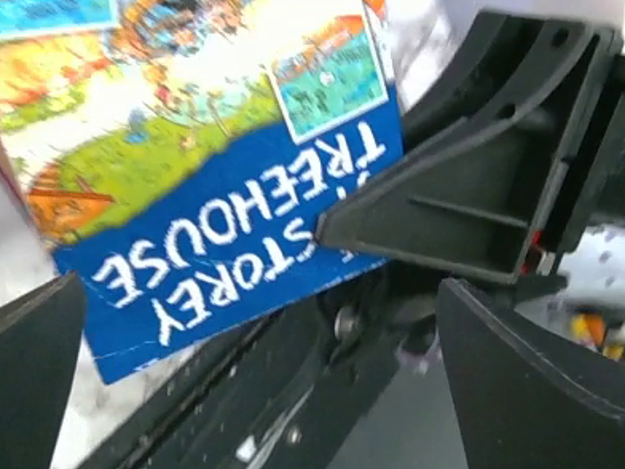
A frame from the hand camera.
Query: Estimate the true distance between pixel x=455, y=466 and pixel x=319, y=450. Answer in millimeters.
Result: 198
Query: What's the range from the camera to pixel x=48, y=27? Answer in millimeters.
Result: 174
Query: How much distance separates the camera from pixel x=230, y=136? Answer in millimeters.
Result: 206
Query: Which of pixel x=455, y=466 and pixel x=563, y=343 is the camera farther from?
Result: pixel x=455, y=466
Query: Depth reading at pixel x=345, y=219? Answer in millimeters.
Result: 229
Query: Estimate depth: pixel x=319, y=450. Answer in millimeters.
Result: 482
